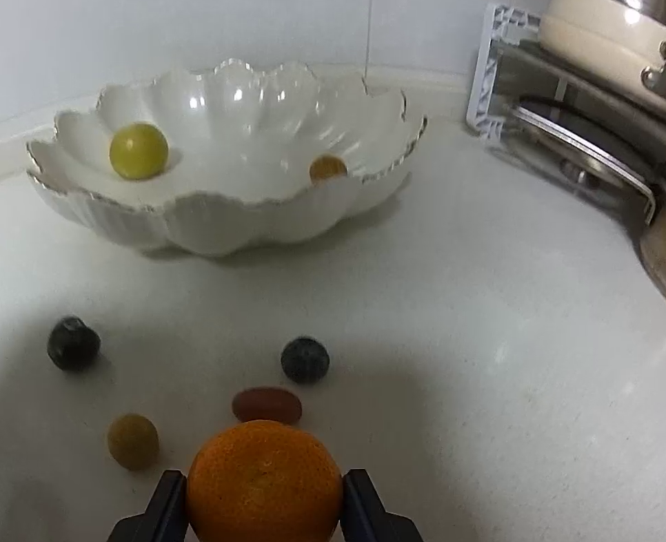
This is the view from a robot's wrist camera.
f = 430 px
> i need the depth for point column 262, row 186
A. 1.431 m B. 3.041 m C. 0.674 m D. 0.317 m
D. 0.317 m
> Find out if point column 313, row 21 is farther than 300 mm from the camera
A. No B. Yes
B. Yes
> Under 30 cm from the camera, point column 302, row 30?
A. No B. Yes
A. No
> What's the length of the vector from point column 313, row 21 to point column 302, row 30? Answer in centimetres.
1.6 cm
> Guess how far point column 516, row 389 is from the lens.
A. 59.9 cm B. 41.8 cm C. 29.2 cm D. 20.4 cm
D. 20.4 cm
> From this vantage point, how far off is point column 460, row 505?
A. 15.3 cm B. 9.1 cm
A. 15.3 cm
